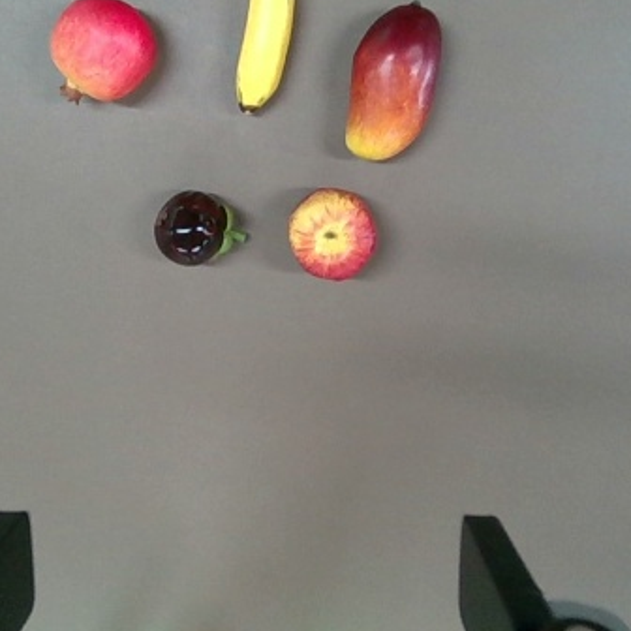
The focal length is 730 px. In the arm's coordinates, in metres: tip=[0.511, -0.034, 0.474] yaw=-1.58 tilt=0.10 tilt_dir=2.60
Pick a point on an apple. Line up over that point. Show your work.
Apple: pixel (333, 235)
Going straight down, the gripper lands at: (304, 265)
Gap right in the picture ≈ 0.023 m
Gap up in the picture ≈ 0.023 m
Picture right, in the arm's axes = (cos(yaw), sin(yaw)) = (cos(-1.58), sin(-1.58)) = (-0.009, -1.000)
Picture up, in the arm's axes = (-sin(yaw), cos(yaw)) = (1.000, -0.009)
Move = gap right × picture right + gap up × picture up = 0.023 × (-0.009, -1.000) + 0.023 × (1.000, -0.009) = (0.023, -0.023) m
New position = tip + move = (0.511, -0.034) + (0.023, -0.023) = (0.534, -0.057) m
Length of the move = √(0.023² + (-0.023)²) = 0.033 m
Already lined up (within 0.02 m)? 0.033 ≥ 0.02, so no
